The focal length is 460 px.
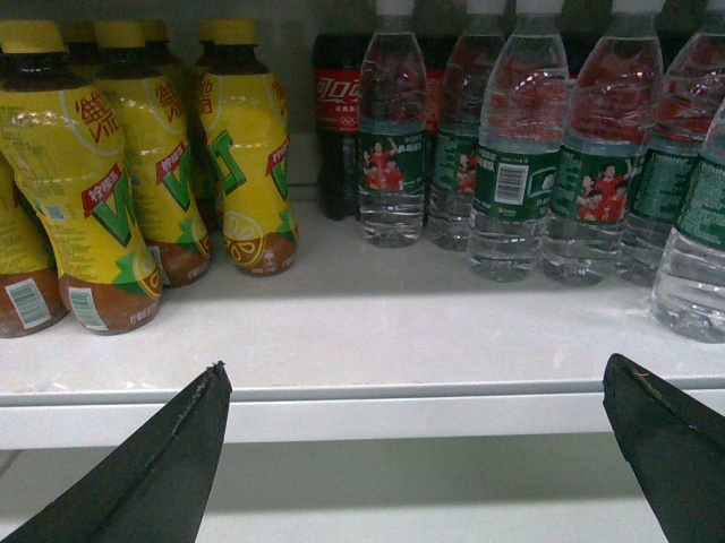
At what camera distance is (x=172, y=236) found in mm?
365

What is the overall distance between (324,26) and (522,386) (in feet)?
1.385

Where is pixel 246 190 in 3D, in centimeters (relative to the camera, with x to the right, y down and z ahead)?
(-10.1, -7.4, 36.3)

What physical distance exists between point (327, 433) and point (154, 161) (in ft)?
0.761

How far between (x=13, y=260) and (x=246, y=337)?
0.167 metres

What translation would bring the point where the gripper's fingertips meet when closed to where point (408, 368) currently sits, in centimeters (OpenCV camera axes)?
(1.5, 3.5, 20.7)

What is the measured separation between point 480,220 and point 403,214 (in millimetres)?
85

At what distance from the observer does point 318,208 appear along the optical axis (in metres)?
0.548

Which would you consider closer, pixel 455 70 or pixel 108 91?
pixel 108 91

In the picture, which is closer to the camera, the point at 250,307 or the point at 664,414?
the point at 664,414

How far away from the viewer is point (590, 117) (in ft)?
1.083

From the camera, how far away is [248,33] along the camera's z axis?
328 millimetres

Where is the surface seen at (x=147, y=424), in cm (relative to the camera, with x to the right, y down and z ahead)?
(-3.9, 2.4, 7.8)

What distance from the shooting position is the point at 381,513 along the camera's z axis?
1.565 feet

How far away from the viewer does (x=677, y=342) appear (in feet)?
1.086

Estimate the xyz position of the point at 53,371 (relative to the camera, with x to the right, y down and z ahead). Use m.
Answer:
(-0.212, 0.059, 0.301)

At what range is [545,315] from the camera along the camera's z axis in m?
0.362

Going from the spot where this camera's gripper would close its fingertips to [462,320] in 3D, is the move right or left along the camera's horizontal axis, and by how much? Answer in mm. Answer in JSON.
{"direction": "right", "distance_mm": 60}

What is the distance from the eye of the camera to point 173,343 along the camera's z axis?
327 millimetres

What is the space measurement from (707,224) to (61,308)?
1.521ft

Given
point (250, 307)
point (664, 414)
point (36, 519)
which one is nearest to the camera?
point (36, 519)

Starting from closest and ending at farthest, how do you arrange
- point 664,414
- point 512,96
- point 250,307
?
point 664,414 → point 512,96 → point 250,307

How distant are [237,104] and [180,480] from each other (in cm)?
30.6

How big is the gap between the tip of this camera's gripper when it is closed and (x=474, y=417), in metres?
0.212

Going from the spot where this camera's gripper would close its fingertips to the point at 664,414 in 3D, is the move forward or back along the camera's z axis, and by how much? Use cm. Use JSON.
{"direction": "back", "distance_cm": 1.8}

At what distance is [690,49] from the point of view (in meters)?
0.322

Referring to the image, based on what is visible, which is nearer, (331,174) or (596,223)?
(596,223)
